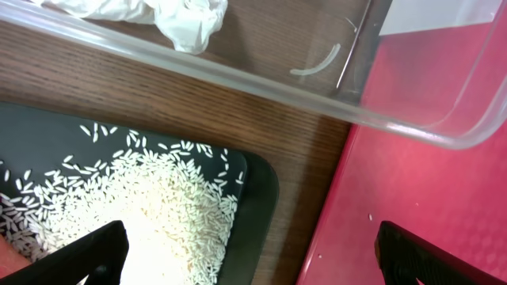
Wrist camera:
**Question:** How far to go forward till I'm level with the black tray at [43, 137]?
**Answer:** 2.5 inches

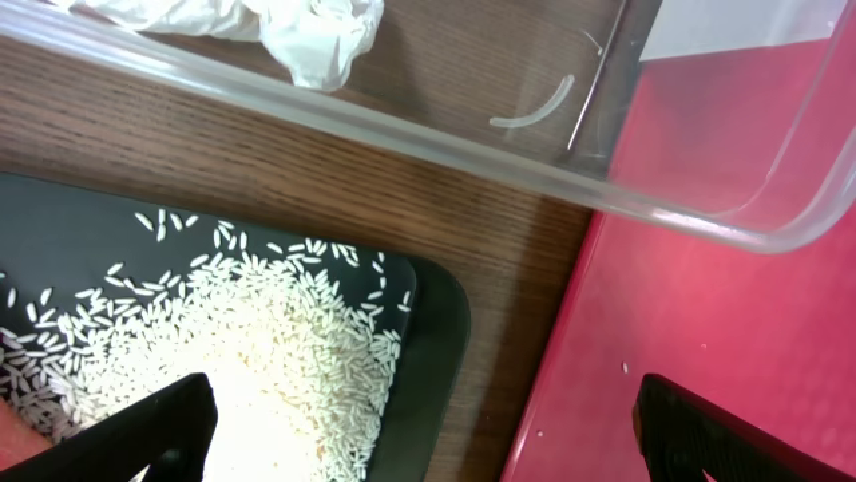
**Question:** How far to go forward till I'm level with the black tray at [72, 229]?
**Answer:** 2.5 inches

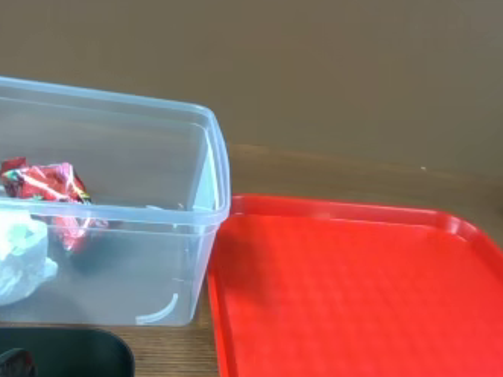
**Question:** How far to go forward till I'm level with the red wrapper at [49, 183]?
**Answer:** 11.2 inches

